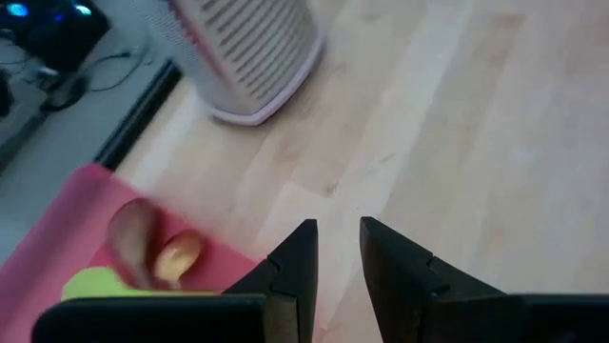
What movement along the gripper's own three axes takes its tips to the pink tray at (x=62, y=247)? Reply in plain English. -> Roughly 27.2 cm to the left, 12.8 cm down and 18.1 cm forward.
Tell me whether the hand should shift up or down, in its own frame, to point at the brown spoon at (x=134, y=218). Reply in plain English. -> For pointing at the brown spoon at (x=134, y=218), the required vertical shift in the gripper frame is down.
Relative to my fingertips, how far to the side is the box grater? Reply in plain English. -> Approximately 6.5 cm to the left.
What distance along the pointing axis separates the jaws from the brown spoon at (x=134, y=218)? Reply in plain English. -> Close to 18.0 cm.
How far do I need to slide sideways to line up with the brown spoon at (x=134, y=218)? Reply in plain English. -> About 18.6 cm to the left, I think.
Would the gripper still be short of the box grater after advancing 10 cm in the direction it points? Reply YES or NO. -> YES
